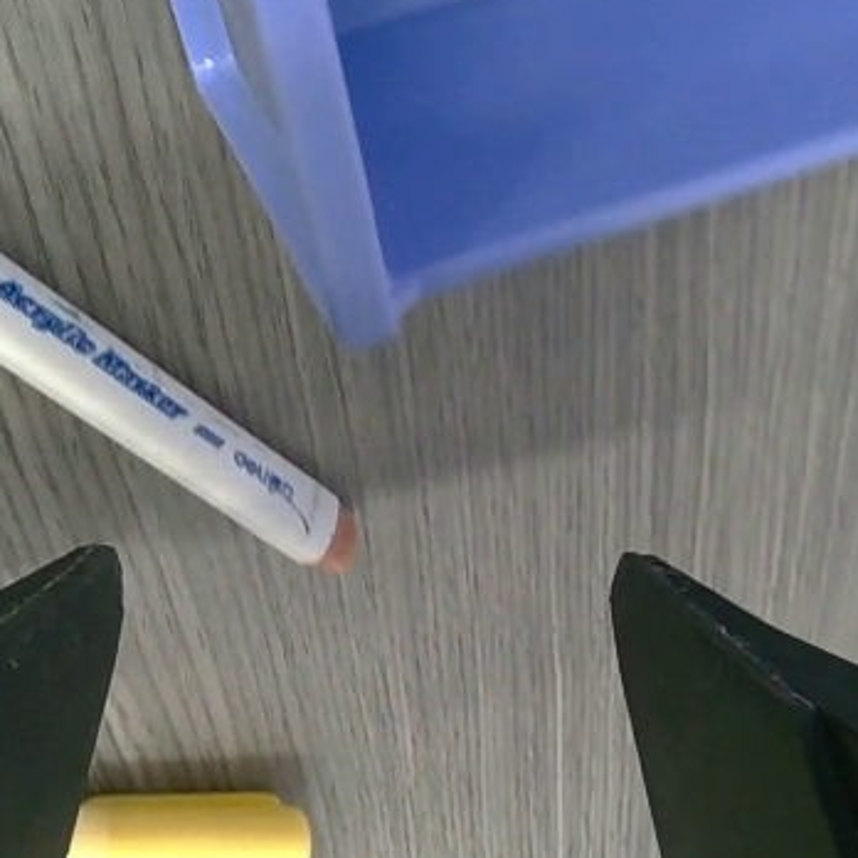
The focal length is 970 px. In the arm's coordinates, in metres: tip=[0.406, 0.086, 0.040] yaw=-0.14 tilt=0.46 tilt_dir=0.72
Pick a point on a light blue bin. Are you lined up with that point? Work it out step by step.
Light blue bin: pixel (469, 72)
Spot straight below the gripper: (337, 525)
Gap right in the image ≈ 0.010 m
Gap up in the image ≈ 0.074 m
Image right, in the arm's axes = (cos(yaw), sin(yaw)) = (cos(-0.14), sin(-0.14)) = (0.990, -0.140)
Image up, in the arm's axes = (-sin(yaw), cos(yaw)) = (0.140, 0.990)
Move = gap right * image right + gap up * image up = 0.010 * (0.990, -0.140) + 0.074 * (0.140, 0.990) = (0.020, 0.072) m
Target = tip + move = (0.406, 0.086) + (0.020, 0.072) = (0.426, 0.158) m
Length of the move = sqrt(0.020^2 + 0.072^2) = 0.075 m
Lined up (within 0.02 m)? 0.075 >= 0.02, so no
